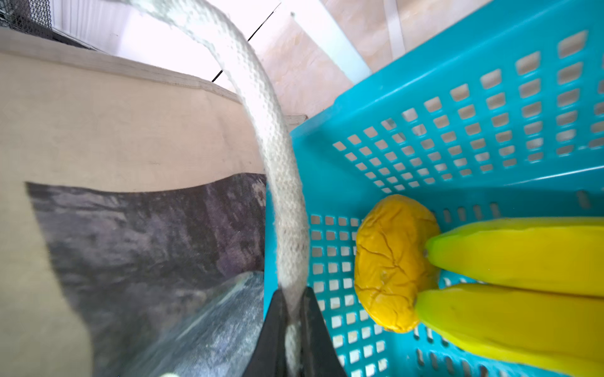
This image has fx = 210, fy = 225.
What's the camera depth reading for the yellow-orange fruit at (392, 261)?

12.7 cm

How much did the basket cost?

I can't tell the basket's price from a photo.

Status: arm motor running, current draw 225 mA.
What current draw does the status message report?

The status message reports a current draw of 225 mA.

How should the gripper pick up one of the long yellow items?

Gently, around its middle.

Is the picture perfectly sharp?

No, it's somewhat soft and blurry.

